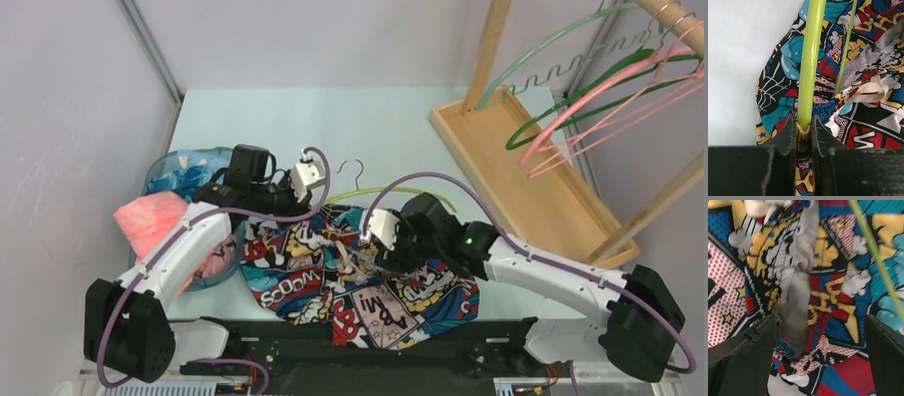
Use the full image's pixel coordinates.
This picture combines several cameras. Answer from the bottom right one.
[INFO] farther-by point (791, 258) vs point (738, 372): 4.9 inches
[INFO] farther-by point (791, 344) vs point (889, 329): 4.5 inches
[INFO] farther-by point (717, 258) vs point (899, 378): 5.0 inches
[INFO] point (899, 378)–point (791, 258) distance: 6.1 inches
